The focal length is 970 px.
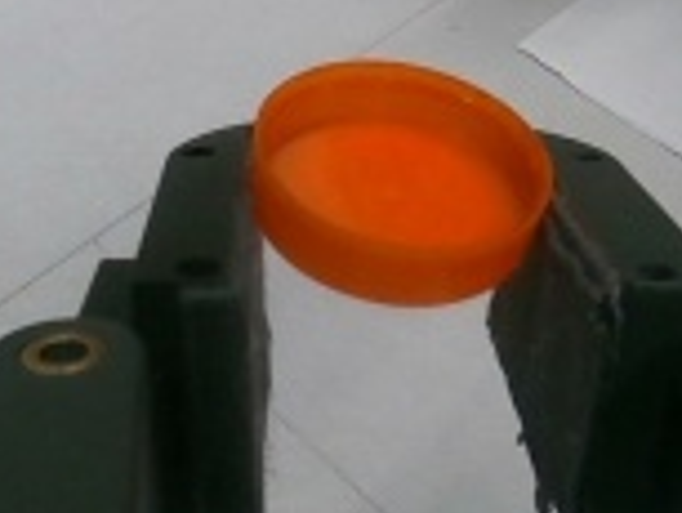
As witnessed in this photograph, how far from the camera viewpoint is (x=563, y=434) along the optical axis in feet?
0.301

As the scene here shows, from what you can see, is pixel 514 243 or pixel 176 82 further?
pixel 176 82

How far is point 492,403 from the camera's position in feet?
0.529

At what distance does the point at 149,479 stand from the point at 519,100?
0.501 feet

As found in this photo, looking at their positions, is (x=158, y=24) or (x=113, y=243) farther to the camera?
(x=158, y=24)

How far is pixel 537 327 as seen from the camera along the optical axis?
100 millimetres

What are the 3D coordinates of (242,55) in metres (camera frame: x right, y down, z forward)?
(-0.021, -0.043, 0.209)

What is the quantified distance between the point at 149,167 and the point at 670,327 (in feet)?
0.413

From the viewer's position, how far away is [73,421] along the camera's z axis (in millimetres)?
69

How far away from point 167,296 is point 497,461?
0.089 metres

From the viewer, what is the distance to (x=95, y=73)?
0.664 feet

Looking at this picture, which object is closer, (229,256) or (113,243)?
(229,256)

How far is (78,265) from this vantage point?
17.3 centimetres

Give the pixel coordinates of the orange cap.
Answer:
(398,185)

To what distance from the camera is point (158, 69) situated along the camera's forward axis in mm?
205

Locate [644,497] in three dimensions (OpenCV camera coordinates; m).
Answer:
(0.028, 0.022, 0.089)

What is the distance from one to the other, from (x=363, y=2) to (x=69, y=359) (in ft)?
0.520

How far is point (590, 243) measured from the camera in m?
0.090
